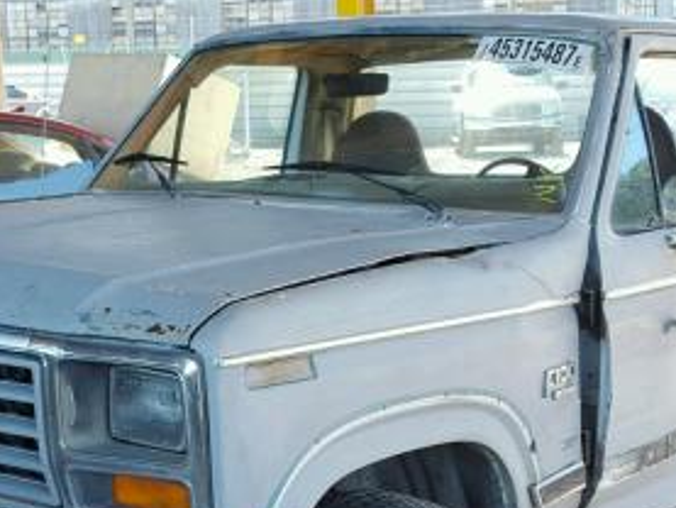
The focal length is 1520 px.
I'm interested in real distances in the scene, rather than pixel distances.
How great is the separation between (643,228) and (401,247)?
99 centimetres

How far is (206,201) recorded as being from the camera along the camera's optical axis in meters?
4.70

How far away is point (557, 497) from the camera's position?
13.2 feet

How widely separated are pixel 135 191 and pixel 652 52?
1688mm

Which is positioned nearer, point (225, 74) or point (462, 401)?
point (462, 401)

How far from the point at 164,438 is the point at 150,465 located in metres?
0.06

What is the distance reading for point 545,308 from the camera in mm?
3969

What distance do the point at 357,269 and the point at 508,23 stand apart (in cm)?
146

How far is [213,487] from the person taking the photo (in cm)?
307

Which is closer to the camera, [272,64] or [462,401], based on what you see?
[462,401]

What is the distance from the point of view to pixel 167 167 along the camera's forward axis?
503cm

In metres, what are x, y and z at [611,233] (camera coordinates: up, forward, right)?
(0.06, 4.27, 0.76)

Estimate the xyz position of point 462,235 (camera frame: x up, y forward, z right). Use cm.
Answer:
(5, 401, 32)

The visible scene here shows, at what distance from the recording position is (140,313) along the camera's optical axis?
315cm

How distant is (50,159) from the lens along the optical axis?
890cm

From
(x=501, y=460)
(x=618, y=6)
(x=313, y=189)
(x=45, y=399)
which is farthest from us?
(x=618, y=6)

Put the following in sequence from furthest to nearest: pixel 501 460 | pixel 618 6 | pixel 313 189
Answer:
pixel 618 6, pixel 313 189, pixel 501 460

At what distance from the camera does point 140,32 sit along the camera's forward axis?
55476mm

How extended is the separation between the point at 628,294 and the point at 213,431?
159 centimetres

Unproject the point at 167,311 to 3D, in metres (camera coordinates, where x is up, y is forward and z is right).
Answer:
(-0.12, 3.14, -0.35)

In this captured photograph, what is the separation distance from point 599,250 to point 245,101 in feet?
4.85

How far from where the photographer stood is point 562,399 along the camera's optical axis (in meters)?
4.03

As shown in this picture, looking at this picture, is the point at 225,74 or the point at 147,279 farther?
the point at 225,74
